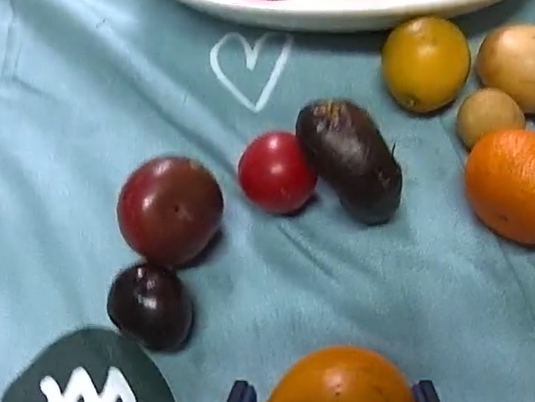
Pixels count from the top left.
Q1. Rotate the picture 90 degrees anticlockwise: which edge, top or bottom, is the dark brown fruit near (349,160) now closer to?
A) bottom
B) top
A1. B

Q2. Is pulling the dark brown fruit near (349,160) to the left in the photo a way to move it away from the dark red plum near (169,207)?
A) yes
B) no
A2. B

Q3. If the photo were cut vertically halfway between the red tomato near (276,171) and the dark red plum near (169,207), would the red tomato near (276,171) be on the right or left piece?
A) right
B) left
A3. A

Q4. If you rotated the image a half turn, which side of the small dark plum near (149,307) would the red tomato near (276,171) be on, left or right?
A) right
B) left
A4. B

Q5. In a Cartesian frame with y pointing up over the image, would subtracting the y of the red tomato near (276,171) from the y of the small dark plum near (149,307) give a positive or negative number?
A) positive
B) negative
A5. B

